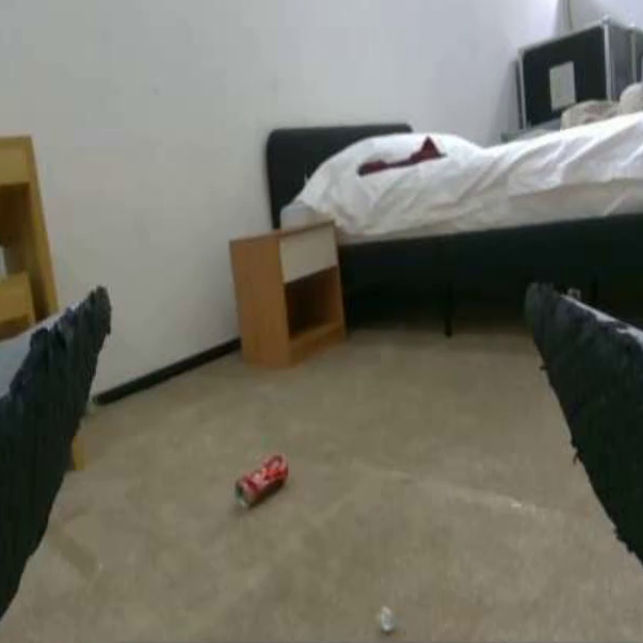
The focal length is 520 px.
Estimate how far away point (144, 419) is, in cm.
200.1
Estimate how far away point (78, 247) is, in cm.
219.7
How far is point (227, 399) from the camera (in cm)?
206.3
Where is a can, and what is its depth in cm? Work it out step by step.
Location: (261, 480)
Opposite edges: (238, 498), (288, 463)
Apparent span = sqrt((288 - 238)^2 + (498 - 463)^2) = 61 px
Physical span: about 14.9 cm
Distance from the camera = focal length * physical span / apparent span = 520 * 14.9 / 61 = 127.0 cm
